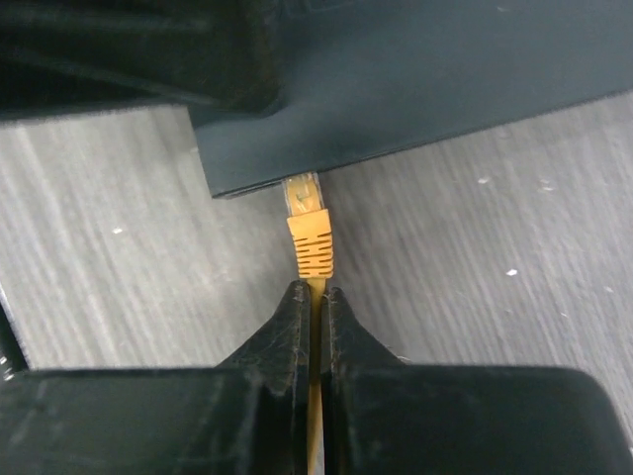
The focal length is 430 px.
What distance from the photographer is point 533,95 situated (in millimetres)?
121

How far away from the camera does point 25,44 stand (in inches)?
2.65

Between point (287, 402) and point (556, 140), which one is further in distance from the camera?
point (556, 140)

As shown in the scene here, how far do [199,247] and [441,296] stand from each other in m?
0.087

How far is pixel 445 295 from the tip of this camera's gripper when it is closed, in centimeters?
4.6

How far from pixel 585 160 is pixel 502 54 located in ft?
0.190

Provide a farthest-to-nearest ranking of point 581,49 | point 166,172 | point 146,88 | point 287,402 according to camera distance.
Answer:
point 166,172, point 581,49, point 146,88, point 287,402

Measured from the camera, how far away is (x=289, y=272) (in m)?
0.151

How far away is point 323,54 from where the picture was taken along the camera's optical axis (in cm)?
12.3

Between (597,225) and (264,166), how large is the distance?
0.395 ft

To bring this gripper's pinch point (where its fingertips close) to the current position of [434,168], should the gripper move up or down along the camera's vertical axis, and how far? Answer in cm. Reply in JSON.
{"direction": "up", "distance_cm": 4.4}

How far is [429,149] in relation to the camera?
0.491 feet

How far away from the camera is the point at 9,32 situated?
0.065 m

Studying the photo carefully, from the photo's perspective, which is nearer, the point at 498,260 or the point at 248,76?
the point at 248,76

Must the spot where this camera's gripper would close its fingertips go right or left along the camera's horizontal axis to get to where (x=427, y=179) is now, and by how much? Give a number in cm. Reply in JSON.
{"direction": "right", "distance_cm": 3.9}

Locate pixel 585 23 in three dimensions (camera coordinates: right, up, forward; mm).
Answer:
(75, 60, 118)

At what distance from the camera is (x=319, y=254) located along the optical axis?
0.135 meters

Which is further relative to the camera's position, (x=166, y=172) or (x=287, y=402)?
(x=166, y=172)

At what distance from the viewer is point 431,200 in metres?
0.150

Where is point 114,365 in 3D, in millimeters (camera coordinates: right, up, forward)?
(-72, -45, 152)

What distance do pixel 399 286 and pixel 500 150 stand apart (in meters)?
0.060

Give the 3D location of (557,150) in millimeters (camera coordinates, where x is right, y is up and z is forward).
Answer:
(86, 31, 150)

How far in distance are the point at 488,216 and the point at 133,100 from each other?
119 millimetres

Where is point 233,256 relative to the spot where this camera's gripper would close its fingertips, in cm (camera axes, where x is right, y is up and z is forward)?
(-2.9, 1.3, 0.2)

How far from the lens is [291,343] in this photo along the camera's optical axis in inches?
3.58

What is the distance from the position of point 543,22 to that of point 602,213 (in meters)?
0.073

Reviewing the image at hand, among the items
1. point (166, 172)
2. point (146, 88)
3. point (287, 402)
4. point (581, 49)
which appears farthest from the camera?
point (166, 172)
